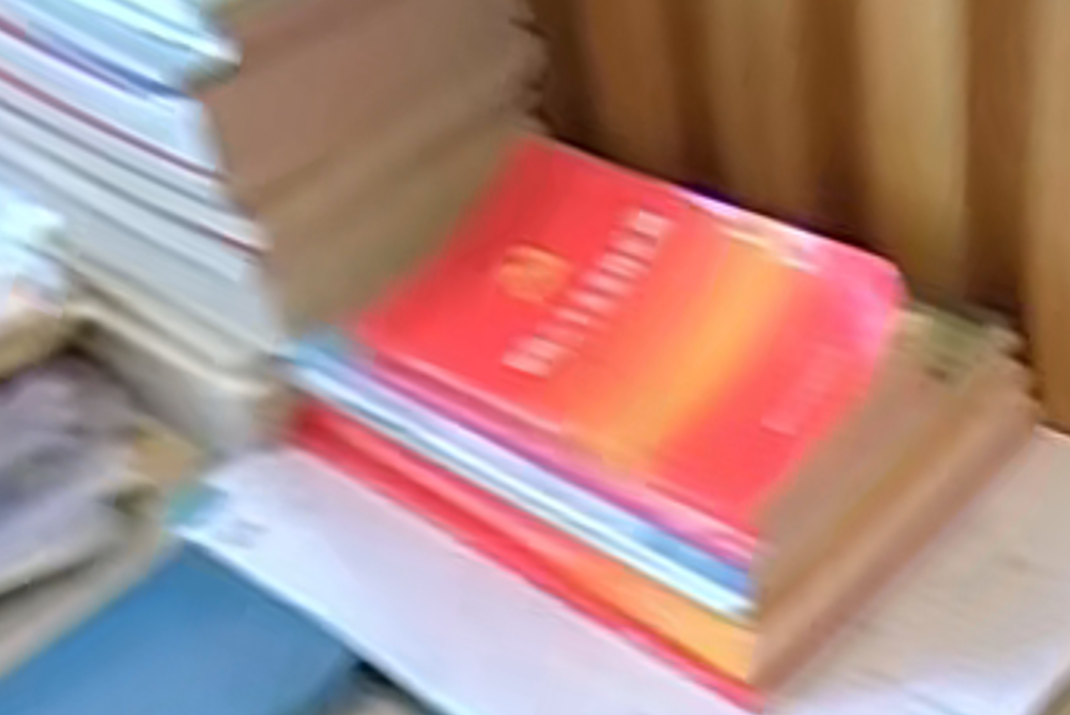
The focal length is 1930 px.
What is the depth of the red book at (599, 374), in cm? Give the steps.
Edges: (460, 221), (843, 426)
Physical size ~ 14.5 cm
Size in the image = sqrt((843 - 460)**2 + (426 - 221)**2) = 434 px
Distance = focal length * physical size / size in the image = 1930 * 14.5 / 434 = 64.5 cm
